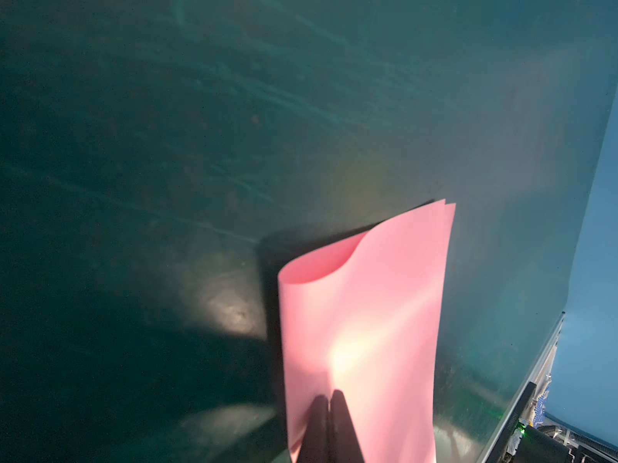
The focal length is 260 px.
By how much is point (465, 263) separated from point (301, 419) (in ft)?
0.401

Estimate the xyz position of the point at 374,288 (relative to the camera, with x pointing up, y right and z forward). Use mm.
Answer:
(-21, 26, 97)

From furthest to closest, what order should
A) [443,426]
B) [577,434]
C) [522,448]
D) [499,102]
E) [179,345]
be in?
[577,434] > [522,448] > [443,426] > [499,102] > [179,345]

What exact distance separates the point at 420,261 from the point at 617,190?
1.701 feet

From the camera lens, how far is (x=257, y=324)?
7.2cm

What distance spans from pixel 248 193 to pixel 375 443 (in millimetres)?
125

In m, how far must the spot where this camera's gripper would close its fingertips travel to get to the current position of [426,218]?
0.081

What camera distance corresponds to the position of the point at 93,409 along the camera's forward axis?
0.053 meters

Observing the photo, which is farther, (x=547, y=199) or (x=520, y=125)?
(x=547, y=199)

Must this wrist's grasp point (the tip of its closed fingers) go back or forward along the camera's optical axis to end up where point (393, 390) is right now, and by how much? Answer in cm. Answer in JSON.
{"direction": "forward", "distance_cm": 2.9}

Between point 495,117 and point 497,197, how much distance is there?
0.154 ft

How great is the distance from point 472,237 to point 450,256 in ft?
0.082

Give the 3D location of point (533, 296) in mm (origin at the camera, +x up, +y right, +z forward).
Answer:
(-70, 261, 277)

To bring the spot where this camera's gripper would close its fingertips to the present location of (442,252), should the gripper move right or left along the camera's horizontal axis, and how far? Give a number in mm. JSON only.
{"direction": "right", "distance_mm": 61}

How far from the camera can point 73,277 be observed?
0.049m

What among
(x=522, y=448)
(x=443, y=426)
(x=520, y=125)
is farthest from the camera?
(x=522, y=448)

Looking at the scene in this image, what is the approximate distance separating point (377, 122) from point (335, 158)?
0.070ft

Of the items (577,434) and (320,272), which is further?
(577,434)

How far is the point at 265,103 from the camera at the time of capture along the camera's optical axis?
64mm

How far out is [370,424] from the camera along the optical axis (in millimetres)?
112

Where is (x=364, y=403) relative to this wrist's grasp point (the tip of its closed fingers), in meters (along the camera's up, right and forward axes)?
(-0.012, 0.018, 0.017)

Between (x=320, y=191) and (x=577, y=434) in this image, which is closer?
(x=320, y=191)

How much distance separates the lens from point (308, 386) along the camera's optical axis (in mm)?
81

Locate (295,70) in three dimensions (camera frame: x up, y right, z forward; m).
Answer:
(0.037, -0.003, 0.067)

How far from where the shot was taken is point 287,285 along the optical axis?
0.234 ft

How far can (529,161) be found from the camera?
18.1 cm

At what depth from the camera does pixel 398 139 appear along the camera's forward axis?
9.3 centimetres
